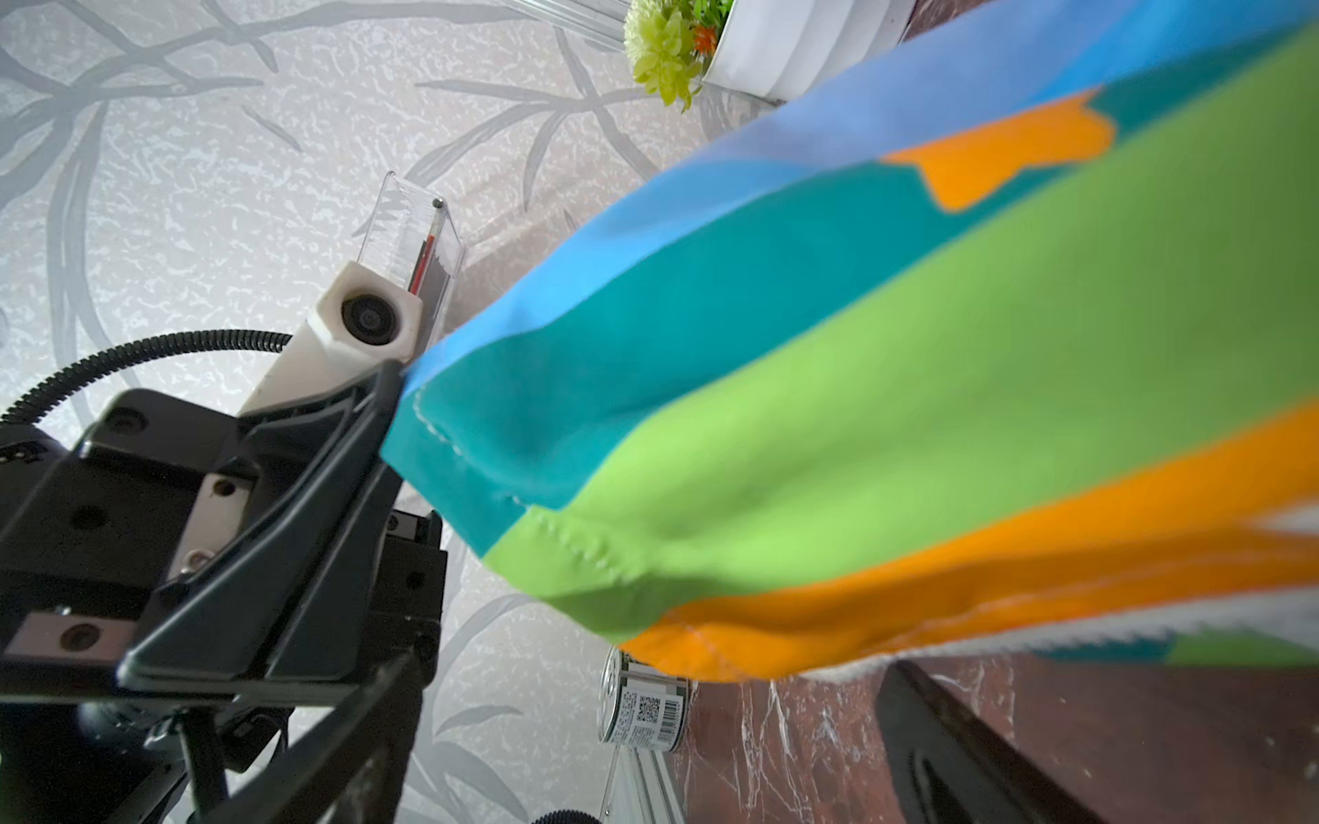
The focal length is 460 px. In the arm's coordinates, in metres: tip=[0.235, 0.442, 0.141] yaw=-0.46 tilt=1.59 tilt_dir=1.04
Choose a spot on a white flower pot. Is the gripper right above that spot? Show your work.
White flower pot: pixel (790, 44)
Spot straight below the gripper: (1157, 797)
Gap right in the image ≈ 0.201 m, ignoring height (the point only appears left of the landing spot because of the viewpoint)
Gap up in the image ≈ 0.304 m
Image right, in the arm's axes = (cos(yaw), sin(yaw)) = (cos(-0.46), sin(-0.46)) = (0.896, -0.444)
Image up, in the arm's axes = (-sin(yaw), cos(yaw)) = (0.444, 0.896)
Move = gap right · image right + gap up · image up = 0.201 · (0.896, -0.444) + 0.304 · (0.444, 0.896) = (0.315, 0.183) m
Target = tip + move = (0.235, 0.442) + (0.315, 0.183) = (0.550, 0.625) m
Distance to move = √(0.315² + 0.183²) = 0.364 m
Lined up (within 0.02 m)? 0.364 ≥ 0.02, so no
